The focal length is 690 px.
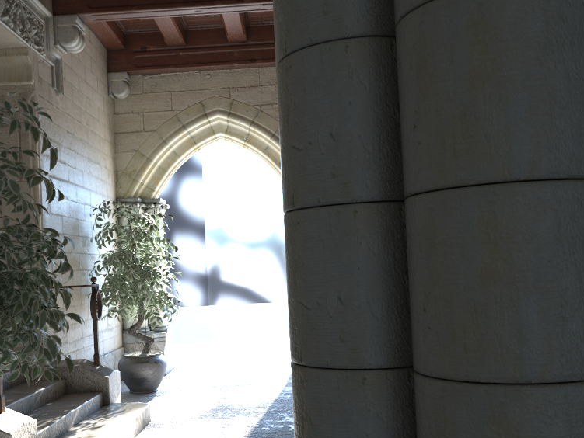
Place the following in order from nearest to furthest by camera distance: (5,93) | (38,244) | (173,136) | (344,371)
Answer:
(344,371) < (38,244) < (5,93) < (173,136)

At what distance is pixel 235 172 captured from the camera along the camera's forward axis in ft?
28.1

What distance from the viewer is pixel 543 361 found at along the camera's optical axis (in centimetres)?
78

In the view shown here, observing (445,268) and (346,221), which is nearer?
(445,268)

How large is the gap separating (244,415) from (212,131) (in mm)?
3217

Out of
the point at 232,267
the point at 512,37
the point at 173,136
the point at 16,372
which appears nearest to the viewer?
the point at 512,37

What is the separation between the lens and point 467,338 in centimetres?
81

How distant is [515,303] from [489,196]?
13 centimetres

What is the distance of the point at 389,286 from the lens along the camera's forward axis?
95 centimetres

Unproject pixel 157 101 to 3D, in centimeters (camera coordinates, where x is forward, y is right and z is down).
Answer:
(674, -131, -115)

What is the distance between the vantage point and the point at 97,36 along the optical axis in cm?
625

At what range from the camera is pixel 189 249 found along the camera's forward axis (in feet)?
27.9

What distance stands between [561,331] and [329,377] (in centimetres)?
33

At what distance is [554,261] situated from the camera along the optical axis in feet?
2.59

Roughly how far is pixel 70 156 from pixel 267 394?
7.90 feet

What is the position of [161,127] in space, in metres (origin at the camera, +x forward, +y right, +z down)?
(6.73, -1.27, -0.89)

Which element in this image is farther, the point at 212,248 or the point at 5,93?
the point at 212,248

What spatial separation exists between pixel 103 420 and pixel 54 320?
6.51ft

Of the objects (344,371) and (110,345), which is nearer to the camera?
(344,371)

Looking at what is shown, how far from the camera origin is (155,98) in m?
6.75

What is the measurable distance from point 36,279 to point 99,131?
3.98 metres

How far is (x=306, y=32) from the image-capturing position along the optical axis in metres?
1.01

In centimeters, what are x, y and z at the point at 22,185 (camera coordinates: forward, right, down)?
(463, -182, -22)
